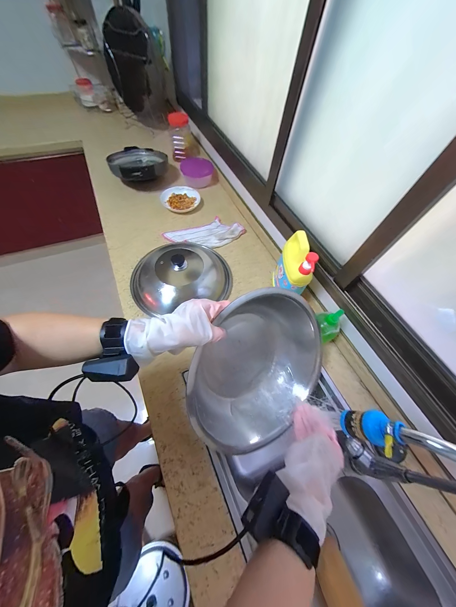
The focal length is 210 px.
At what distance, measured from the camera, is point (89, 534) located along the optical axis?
0.921ft

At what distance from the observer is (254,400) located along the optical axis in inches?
21.56

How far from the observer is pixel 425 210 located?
38.3 cm

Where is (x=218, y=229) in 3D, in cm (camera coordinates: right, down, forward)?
(-4.1, -31.8, 88.8)

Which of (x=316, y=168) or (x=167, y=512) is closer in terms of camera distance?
(x=316, y=168)

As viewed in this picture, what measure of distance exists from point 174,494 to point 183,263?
1.940 ft

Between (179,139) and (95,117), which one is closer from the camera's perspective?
(179,139)

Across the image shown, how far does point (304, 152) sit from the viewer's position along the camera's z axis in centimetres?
63.6

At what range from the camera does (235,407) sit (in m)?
0.530

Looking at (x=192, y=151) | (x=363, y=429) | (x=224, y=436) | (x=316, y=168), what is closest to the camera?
(x=363, y=429)

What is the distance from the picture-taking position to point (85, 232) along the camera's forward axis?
170.0cm

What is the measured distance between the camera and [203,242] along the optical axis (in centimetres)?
84.6

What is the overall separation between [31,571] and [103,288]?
2.321 m

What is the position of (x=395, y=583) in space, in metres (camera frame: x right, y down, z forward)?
(0.415, 0.692, 0.513)

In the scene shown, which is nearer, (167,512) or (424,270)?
(424,270)

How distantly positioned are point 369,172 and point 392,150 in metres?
0.069

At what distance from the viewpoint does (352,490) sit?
2.339ft

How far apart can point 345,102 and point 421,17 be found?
167mm

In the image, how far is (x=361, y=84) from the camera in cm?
52.4

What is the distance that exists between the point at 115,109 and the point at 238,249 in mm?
1486

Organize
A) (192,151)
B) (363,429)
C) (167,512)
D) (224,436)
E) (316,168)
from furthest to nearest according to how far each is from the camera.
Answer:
1. (192,151)
2. (167,512)
3. (316,168)
4. (224,436)
5. (363,429)

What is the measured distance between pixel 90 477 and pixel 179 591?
0.921m

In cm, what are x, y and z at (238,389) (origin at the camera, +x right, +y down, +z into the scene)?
(2.9, 22.9, 54.9)
